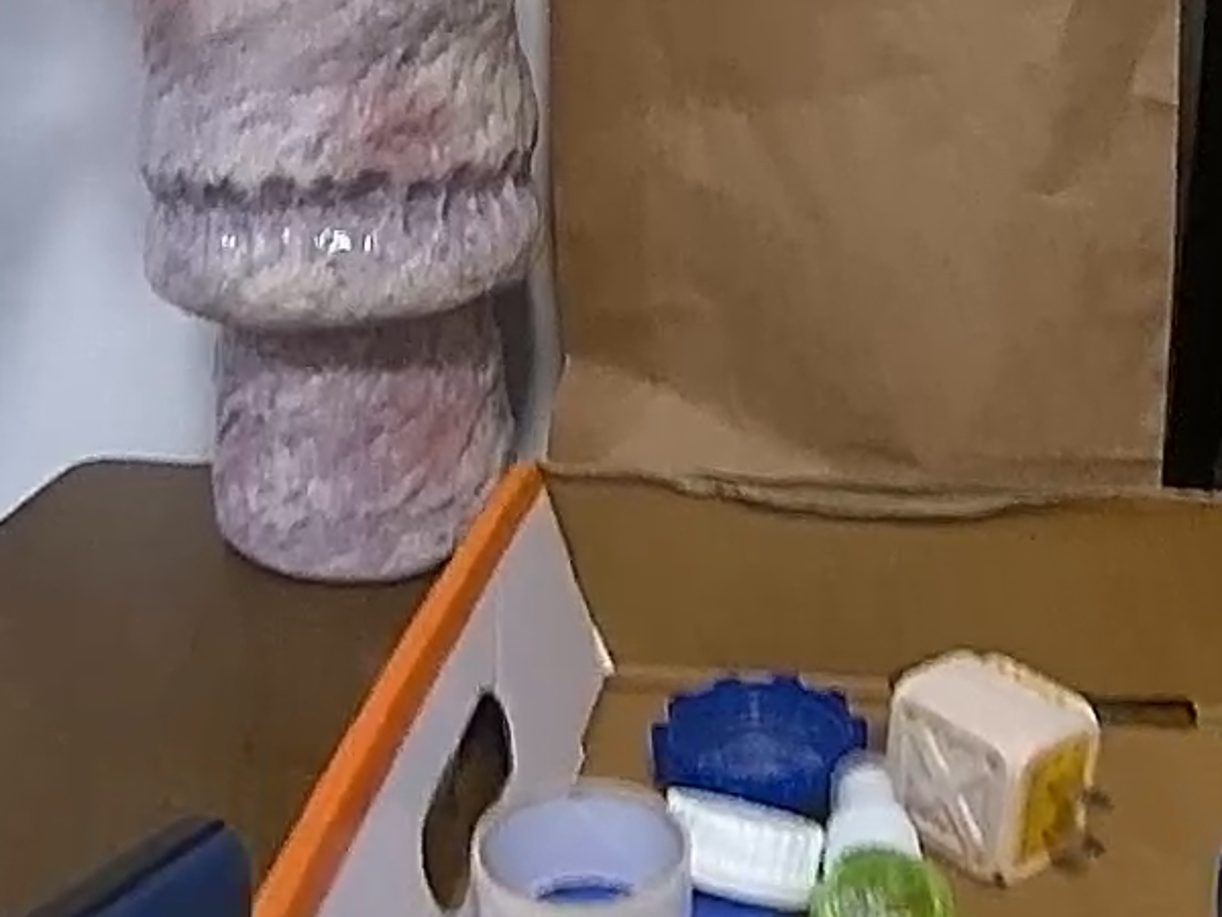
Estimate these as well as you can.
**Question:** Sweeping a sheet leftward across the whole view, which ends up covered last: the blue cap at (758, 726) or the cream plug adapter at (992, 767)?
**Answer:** The blue cap.

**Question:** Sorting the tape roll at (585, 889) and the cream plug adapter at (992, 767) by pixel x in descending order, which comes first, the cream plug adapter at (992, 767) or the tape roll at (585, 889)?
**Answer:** The cream plug adapter.

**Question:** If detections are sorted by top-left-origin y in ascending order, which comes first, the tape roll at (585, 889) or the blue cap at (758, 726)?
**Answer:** The blue cap.

